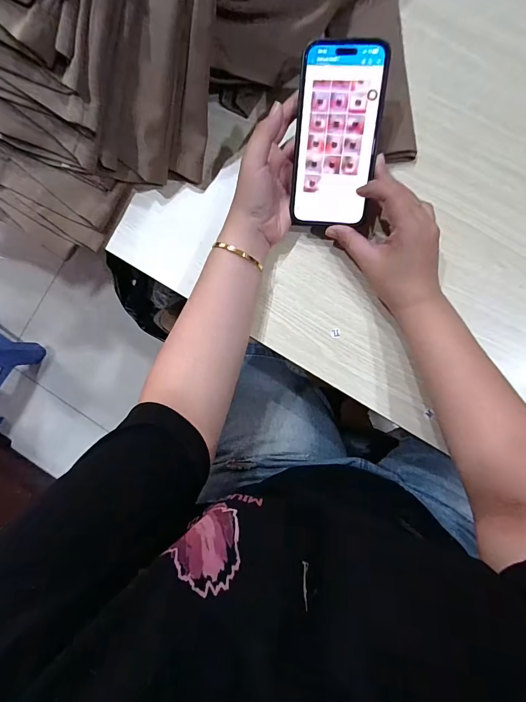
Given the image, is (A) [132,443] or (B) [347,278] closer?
(A) [132,443]

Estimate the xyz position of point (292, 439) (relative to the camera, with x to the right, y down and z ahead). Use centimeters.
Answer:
(4.1, 12.0, 49.1)

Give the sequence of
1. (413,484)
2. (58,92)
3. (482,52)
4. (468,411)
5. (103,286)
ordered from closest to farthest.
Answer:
(468,411), (58,92), (482,52), (413,484), (103,286)

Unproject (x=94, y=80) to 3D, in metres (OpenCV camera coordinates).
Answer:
(-0.153, -0.245, 0.326)

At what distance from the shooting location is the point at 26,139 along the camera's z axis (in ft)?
1.280

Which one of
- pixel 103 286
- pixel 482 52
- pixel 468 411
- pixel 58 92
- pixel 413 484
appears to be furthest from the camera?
pixel 103 286

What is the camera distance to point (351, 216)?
14.78 inches

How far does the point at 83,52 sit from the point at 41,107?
9.2 centimetres

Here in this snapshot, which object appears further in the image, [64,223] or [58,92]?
[64,223]

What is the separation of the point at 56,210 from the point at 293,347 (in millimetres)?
323

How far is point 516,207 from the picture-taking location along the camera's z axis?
0.394 m

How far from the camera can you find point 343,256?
40.6 centimetres

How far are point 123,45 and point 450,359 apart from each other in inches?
16.09

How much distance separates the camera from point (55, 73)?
337 mm

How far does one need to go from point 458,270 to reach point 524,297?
7.5 cm

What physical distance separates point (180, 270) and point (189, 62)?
0.197 m

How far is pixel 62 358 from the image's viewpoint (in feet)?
3.974

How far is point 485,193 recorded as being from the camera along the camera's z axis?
15.68 inches

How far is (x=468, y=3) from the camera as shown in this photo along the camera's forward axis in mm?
393

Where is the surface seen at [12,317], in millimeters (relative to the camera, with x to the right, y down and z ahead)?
(-954, -127, 1366)

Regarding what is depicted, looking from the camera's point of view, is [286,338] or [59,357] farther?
[59,357]

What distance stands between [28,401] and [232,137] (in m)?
1.231

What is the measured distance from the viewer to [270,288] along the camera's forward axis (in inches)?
16.32
